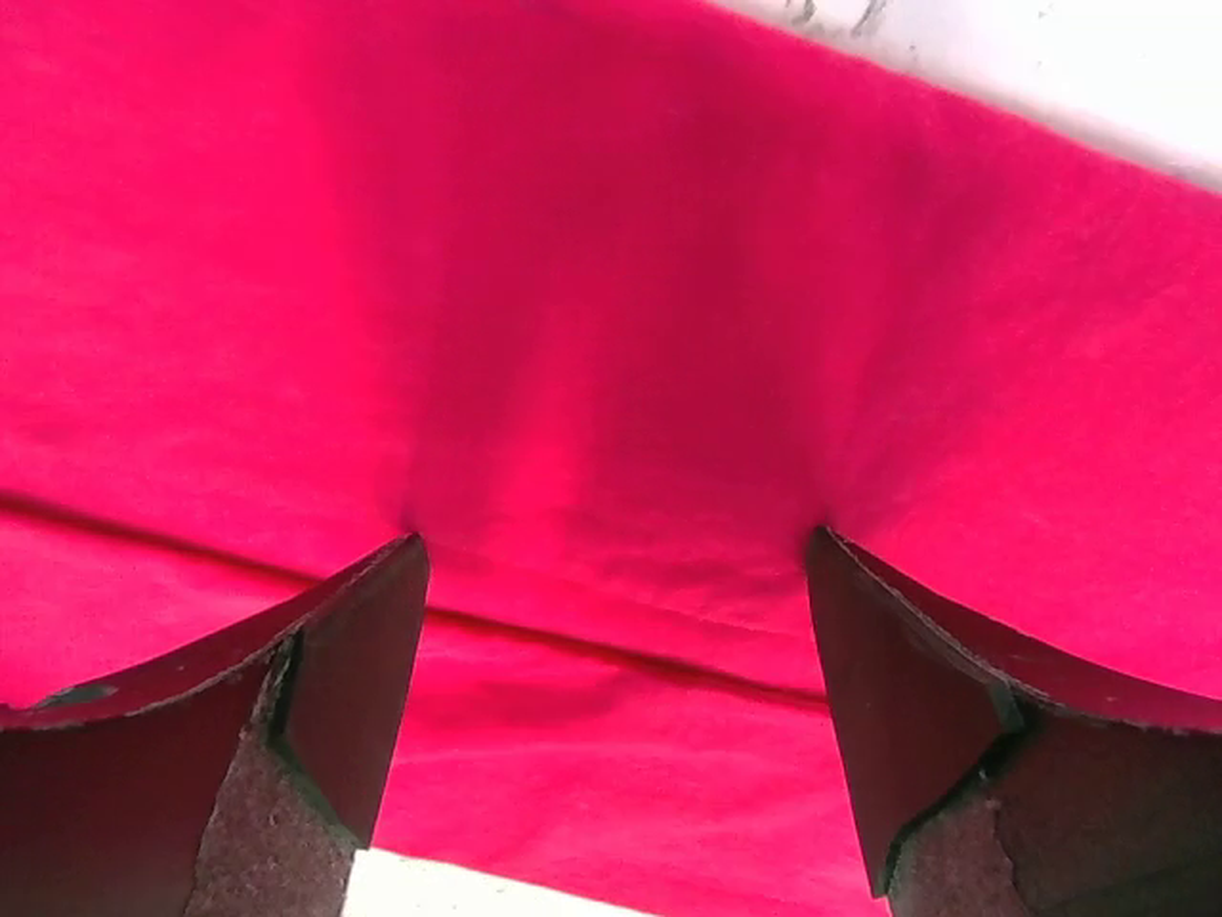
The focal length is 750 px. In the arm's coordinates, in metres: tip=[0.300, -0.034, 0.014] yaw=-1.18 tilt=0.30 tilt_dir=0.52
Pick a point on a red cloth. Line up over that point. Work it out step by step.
Red cloth: at (604, 295)
Spot straight below the gripper: (613, 551)
Gap right in the image ≈ 0.000 m
Gap up in the image ≈ 0.054 m
Image right, in the arm's axes = (cos(yaw), sin(yaw)) = (cos(-1.18), sin(-1.18)) = (0.381, -0.925)
Image up, in the arm's axes = (-sin(yaw), cos(yaw)) = (0.925, 0.381)
Move = gap right * image right + gap up * image up = 0.000 * (0.381, -0.925) + 0.054 * (0.925, 0.381) = (0.050, 0.021) m
New position = tip + move = (0.300, -0.034) + (0.050, 0.021) = (0.350, -0.013) m
Distance to move = sqrt(0.050^2 + 0.021^2) = 0.054 m
Lined up already (within 0.02 m)? 0.054 >= 0.02, so no
